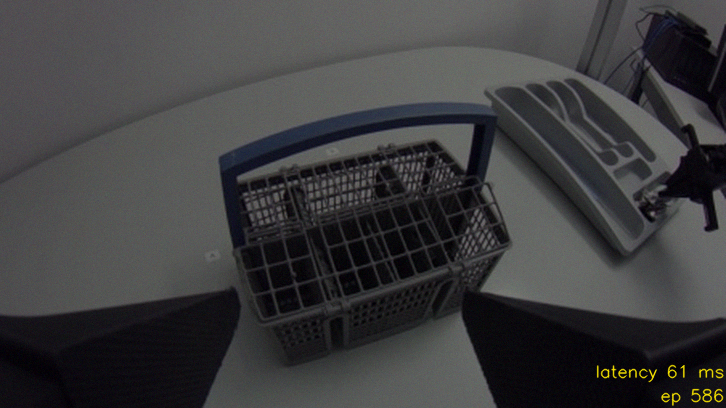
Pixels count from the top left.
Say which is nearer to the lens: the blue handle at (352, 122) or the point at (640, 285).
blue handle at (352, 122)
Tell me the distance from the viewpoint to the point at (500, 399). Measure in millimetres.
82
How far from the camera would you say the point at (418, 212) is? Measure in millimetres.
317
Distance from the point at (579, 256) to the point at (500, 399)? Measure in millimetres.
432
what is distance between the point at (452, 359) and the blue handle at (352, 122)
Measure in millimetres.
257
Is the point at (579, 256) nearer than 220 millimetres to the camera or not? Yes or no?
No
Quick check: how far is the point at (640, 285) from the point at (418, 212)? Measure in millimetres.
369
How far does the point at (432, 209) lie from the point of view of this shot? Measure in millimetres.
325
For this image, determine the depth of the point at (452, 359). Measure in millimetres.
341
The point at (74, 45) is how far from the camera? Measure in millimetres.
439
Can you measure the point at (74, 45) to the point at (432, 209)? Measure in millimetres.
637
